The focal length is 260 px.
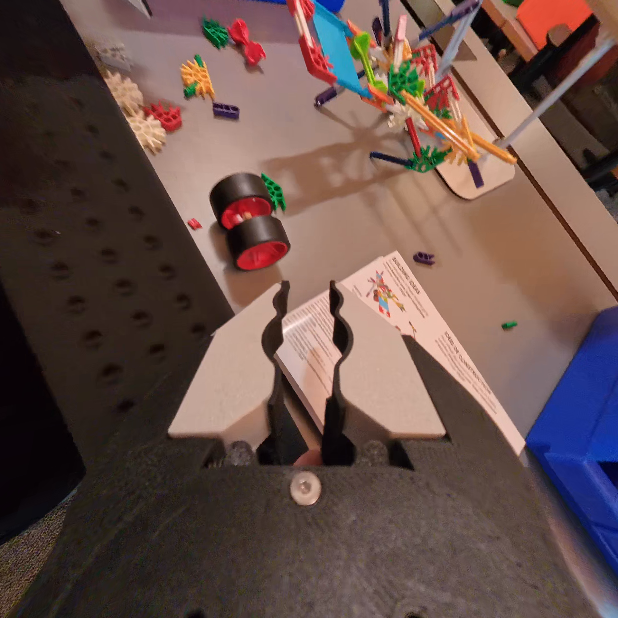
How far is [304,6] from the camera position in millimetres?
176

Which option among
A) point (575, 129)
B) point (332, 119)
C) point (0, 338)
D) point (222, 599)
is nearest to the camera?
point (222, 599)

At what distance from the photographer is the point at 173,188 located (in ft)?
0.662

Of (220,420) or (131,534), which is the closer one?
(131,534)

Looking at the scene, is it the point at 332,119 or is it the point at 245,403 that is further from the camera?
the point at 332,119

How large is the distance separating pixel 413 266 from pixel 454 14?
0.739 ft

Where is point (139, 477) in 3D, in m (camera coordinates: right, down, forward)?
(-0.035, 0.035, 0.054)

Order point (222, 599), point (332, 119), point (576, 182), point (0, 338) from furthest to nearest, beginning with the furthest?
point (576, 182) → point (332, 119) → point (0, 338) → point (222, 599)

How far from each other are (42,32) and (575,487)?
0.513m

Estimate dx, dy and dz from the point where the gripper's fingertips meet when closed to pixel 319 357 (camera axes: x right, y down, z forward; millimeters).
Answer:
(7, 52, 45)

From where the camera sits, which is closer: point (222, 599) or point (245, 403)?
point (222, 599)

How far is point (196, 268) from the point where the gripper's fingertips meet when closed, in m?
0.078

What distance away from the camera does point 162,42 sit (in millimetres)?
240

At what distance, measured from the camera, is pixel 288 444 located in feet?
0.520

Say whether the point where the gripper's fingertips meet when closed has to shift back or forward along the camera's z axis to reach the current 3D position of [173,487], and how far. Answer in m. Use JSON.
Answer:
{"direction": "back", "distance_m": 0.103}

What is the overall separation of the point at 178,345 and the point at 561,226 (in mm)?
540

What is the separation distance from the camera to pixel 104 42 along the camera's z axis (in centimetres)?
21.9

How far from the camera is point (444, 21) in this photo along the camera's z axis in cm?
23.8

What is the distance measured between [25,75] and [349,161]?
9.94 inches

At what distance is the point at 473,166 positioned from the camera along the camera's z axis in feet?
0.740

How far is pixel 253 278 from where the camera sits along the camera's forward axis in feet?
0.663

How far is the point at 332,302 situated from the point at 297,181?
0.557 ft

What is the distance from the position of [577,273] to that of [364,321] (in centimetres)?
45.3

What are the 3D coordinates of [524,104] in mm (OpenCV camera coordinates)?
(403, -383, 486)

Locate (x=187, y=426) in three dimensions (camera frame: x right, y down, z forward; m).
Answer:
(-0.030, 0.029, 0.064)

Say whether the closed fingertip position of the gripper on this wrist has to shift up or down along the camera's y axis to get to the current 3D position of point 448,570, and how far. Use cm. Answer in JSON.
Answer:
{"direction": "down", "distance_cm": 5.5}

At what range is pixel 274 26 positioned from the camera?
304 millimetres
